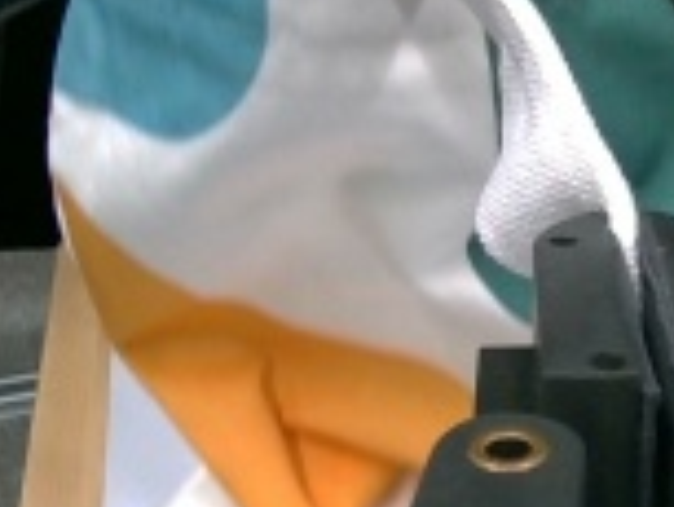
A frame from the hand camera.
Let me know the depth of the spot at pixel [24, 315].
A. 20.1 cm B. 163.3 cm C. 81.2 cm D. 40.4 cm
B
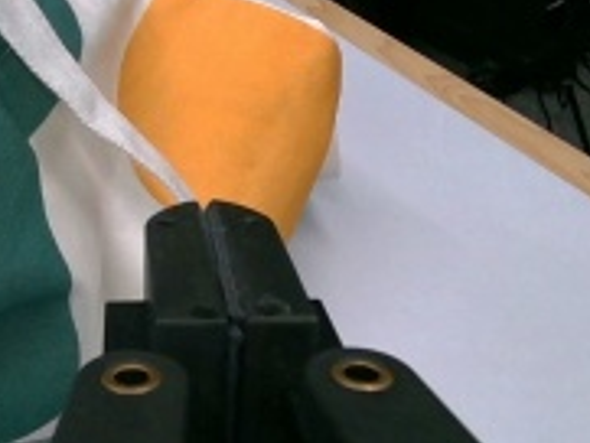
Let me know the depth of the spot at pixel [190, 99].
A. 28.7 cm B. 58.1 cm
A
